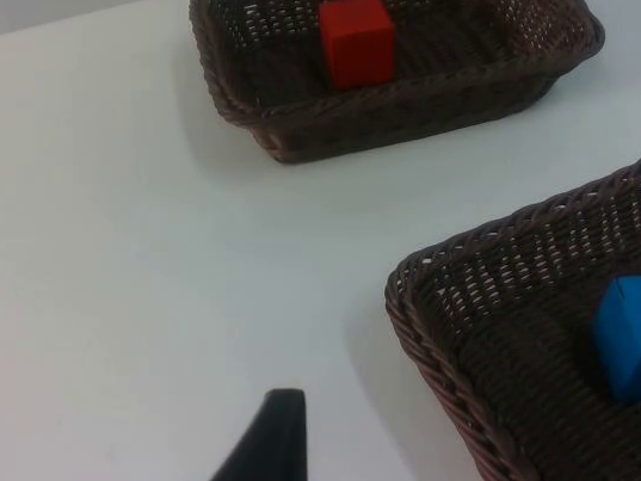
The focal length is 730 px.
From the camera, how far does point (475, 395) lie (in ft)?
1.207

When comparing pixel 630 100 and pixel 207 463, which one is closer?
pixel 207 463

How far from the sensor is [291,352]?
1.501 ft

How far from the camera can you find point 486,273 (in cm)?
43.9

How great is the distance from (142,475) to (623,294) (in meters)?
0.283

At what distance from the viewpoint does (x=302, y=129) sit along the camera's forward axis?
515mm

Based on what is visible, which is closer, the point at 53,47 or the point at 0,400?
the point at 0,400

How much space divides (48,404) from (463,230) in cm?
29.2

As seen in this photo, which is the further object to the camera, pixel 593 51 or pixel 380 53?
pixel 380 53

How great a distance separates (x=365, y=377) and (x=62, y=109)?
363 millimetres

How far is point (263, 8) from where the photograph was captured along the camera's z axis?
2.046ft

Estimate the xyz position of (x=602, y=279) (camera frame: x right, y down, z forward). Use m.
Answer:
(0.179, 0.025, 0.466)

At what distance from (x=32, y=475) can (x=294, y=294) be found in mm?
187

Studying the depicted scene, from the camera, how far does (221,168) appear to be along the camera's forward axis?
0.568 metres

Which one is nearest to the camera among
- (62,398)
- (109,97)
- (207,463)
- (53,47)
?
(207,463)

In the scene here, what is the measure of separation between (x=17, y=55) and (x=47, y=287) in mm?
285

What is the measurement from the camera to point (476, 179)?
0.543m

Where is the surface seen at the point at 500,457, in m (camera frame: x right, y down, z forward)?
(0.084, 0.102, 0.345)

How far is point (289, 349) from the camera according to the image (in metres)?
0.460

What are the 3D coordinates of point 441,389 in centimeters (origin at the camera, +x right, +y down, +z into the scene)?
(6.1, 7.5, 36.9)

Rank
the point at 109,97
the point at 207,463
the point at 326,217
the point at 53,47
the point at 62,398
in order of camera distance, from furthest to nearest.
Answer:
the point at 53,47 → the point at 109,97 → the point at 326,217 → the point at 62,398 → the point at 207,463

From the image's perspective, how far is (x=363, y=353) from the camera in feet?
1.488

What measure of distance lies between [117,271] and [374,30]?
0.853ft
